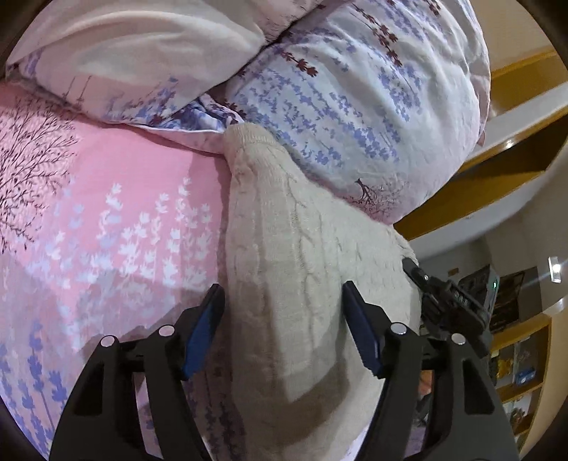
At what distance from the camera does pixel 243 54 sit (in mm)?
116

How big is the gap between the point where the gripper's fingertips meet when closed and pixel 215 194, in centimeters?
7.8

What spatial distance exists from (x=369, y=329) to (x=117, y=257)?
121mm

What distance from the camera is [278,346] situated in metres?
0.085

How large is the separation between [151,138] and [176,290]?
10.4cm

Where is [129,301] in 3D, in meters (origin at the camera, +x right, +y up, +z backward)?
(-0.074, -0.034, -0.083)

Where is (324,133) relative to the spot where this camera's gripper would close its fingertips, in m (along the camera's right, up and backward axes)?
(0.037, 0.120, -0.043)

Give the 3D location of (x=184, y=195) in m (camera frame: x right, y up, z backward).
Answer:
(-0.062, 0.023, -0.129)

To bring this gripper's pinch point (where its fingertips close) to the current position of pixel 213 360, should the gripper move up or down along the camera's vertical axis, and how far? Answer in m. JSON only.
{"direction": "down", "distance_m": 0.037}

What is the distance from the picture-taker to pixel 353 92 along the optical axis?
150 millimetres

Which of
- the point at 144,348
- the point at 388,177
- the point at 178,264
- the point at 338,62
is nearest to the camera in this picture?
the point at 144,348

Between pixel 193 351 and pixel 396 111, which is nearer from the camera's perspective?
pixel 193 351

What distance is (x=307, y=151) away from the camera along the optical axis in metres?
0.183

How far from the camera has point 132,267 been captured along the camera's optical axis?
0.091 meters

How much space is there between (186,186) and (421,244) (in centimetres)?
281.7

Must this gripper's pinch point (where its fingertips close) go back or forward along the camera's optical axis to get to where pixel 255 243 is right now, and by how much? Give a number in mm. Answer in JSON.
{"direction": "back", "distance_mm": 26}

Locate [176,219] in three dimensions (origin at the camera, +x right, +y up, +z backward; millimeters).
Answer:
(-62, 7, -119)

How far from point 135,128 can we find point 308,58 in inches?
5.44

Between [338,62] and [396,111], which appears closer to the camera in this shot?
[338,62]

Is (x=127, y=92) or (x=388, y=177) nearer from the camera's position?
(x=127, y=92)

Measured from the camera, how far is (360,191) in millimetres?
246

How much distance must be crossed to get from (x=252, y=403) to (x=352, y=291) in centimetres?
7.6

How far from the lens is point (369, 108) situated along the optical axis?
16.1 cm

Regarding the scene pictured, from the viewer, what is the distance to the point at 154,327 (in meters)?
0.090

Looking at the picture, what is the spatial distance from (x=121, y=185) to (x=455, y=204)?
165.7cm

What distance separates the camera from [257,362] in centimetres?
8.5

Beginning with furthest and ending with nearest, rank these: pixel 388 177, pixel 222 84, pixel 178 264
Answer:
pixel 388 177 > pixel 222 84 > pixel 178 264
